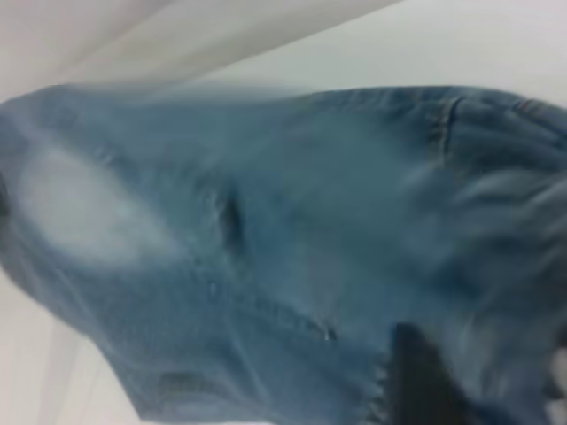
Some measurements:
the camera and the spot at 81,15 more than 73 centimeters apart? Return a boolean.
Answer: False
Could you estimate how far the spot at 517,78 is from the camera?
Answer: ~29.7 centimeters
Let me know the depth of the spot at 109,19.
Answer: ~53.6 centimeters
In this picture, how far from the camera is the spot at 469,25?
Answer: ~32.4 centimeters
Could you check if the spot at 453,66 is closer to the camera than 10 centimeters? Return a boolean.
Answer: False
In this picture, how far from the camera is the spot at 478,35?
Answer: ~31.9 centimeters
